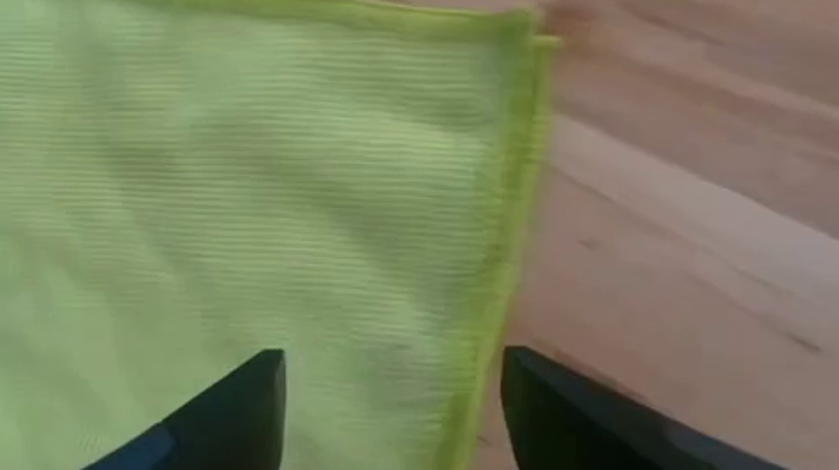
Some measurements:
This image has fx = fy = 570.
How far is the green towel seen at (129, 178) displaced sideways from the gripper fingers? Left by 0.068 metres.
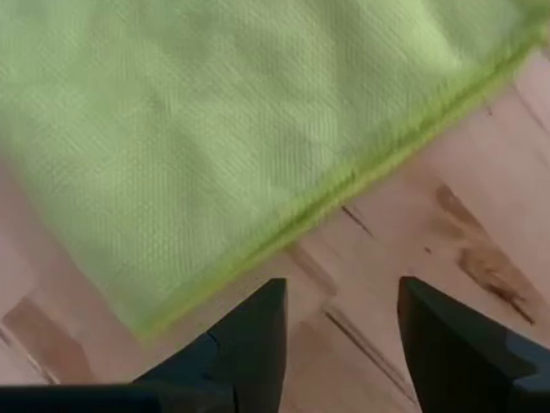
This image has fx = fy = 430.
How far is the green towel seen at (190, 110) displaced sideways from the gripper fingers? Left by 0.045 metres.
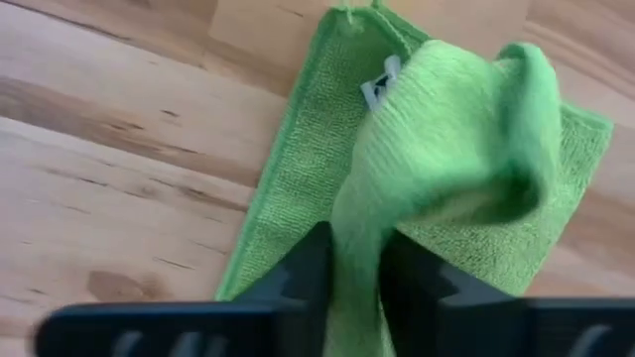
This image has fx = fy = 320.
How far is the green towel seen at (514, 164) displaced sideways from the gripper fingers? Right by 0.055 metres.
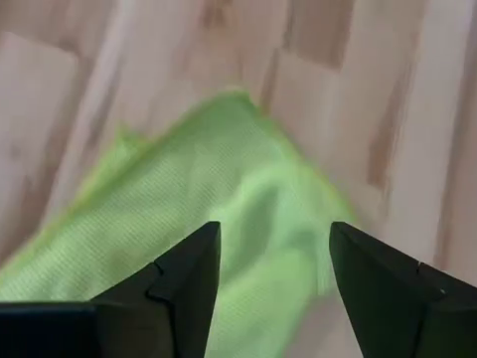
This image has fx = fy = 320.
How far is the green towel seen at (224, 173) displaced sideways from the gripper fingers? Left by 0.025 metres.
